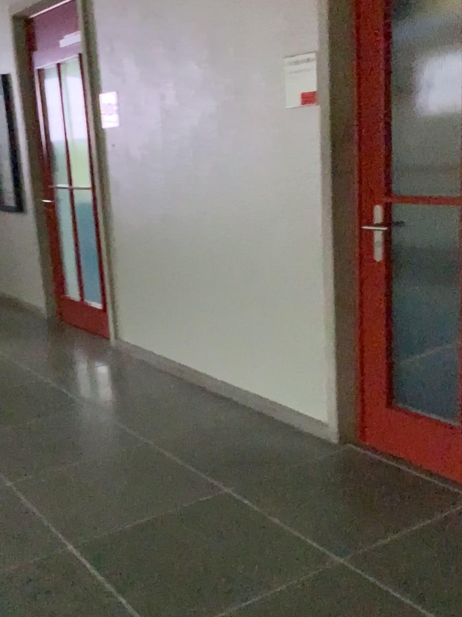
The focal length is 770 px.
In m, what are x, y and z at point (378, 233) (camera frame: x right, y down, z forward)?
(0.60, -0.31, 3.20)

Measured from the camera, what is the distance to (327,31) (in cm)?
315

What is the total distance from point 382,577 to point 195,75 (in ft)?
8.82

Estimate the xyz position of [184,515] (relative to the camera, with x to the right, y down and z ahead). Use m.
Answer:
(-0.18, 0.79, 2.94)

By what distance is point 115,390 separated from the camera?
4449mm

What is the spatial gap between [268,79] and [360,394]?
1.48 meters

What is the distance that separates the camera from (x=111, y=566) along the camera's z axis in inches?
102

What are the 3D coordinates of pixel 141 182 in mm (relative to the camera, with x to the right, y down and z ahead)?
(-551, -773, 4725)

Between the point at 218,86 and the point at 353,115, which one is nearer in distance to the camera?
the point at 353,115

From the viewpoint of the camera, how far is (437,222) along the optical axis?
4196 mm

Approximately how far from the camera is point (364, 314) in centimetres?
329

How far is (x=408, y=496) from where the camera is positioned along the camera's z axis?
298 centimetres

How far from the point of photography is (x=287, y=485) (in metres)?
3.14

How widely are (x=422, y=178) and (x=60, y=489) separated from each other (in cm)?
250

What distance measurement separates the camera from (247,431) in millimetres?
3768

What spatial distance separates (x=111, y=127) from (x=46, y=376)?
1643mm

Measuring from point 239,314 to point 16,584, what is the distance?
1.95 metres

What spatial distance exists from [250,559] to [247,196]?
1877 millimetres

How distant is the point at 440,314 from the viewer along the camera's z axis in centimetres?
422
